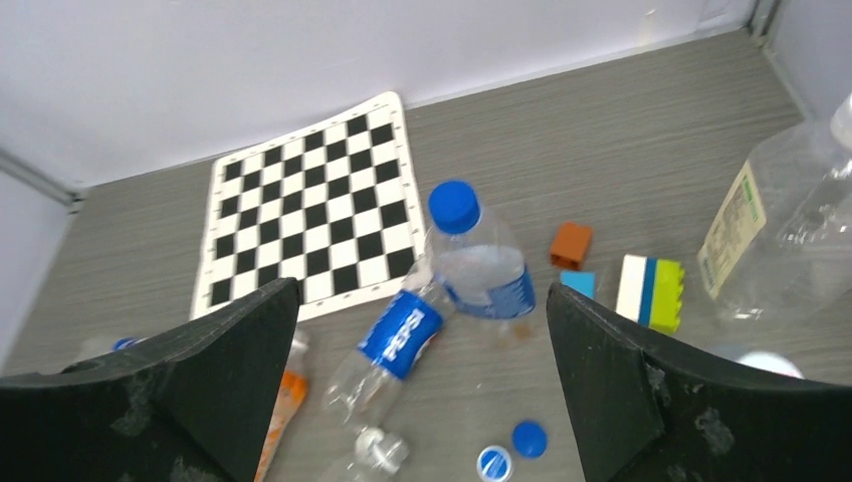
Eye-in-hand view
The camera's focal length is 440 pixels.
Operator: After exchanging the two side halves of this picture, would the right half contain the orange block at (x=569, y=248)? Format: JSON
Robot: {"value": "no"}
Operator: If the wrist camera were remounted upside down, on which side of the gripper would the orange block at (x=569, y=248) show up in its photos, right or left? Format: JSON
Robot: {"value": "left"}
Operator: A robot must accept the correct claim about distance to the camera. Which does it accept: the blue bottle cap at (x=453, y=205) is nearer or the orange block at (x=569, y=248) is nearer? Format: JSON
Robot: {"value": "the blue bottle cap is nearer"}
